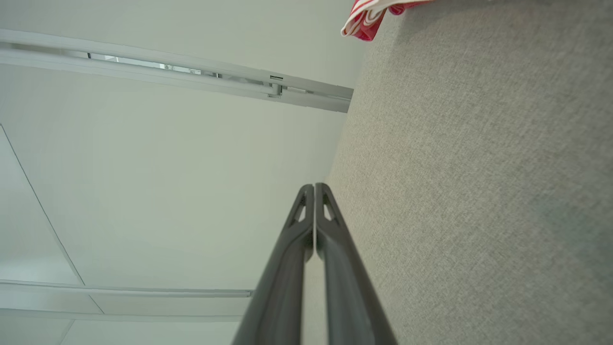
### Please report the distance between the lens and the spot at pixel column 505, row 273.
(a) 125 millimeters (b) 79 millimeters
a

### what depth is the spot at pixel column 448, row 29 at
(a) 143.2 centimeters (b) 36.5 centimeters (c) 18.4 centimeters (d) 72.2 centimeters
c

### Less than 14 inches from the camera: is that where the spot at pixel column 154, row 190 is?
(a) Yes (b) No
b

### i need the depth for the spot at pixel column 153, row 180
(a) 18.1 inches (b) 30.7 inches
b

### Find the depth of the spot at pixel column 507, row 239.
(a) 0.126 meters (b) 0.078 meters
a

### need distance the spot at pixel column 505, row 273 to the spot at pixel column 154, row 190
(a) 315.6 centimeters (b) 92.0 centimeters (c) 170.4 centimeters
b

